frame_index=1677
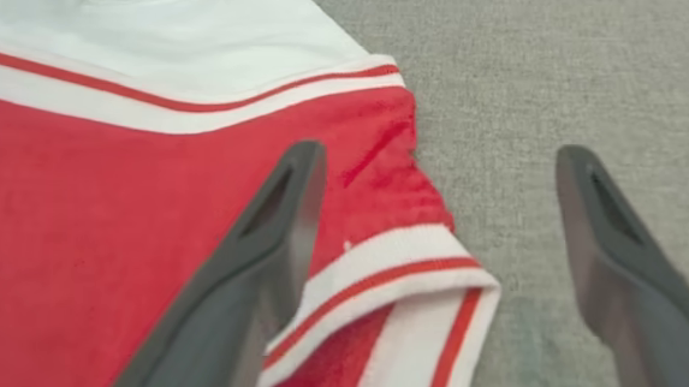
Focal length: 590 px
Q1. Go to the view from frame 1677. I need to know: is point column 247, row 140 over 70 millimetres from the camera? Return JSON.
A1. {"answer": true}

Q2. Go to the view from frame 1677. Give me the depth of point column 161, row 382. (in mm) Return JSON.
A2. {"answer_mm": 71}

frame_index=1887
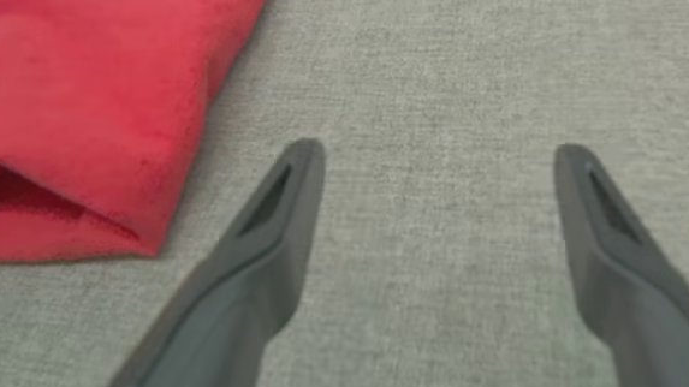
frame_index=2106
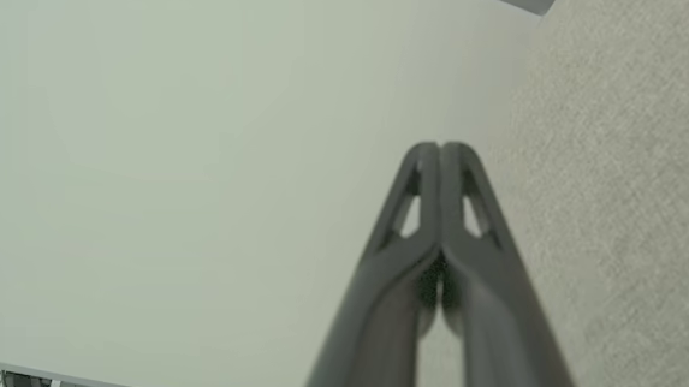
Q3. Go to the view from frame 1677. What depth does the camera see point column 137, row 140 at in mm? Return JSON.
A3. {"answer_mm": 171}

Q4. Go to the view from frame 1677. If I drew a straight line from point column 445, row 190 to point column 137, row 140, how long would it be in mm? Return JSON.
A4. {"answer_mm": 85}

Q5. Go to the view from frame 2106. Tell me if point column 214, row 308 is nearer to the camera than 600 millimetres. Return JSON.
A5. {"answer": false}

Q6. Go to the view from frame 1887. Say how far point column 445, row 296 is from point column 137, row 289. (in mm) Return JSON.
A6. {"answer_mm": 77}

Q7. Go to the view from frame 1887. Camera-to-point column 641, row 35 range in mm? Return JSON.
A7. {"answer_mm": 158}

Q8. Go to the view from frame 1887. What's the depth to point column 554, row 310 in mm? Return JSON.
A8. {"answer_mm": 122}

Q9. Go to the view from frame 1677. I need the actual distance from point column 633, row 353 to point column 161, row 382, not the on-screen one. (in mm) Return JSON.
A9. {"answer_mm": 56}

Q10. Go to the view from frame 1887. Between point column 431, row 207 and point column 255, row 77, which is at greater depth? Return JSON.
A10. {"answer": "point column 255, row 77"}

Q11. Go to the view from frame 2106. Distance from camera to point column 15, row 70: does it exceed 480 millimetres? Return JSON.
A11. {"answer": true}

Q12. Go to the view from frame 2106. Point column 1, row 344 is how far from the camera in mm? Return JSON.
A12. {"answer_mm": 1177}

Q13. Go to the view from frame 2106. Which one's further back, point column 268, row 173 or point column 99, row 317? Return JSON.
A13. {"answer": "point column 99, row 317"}

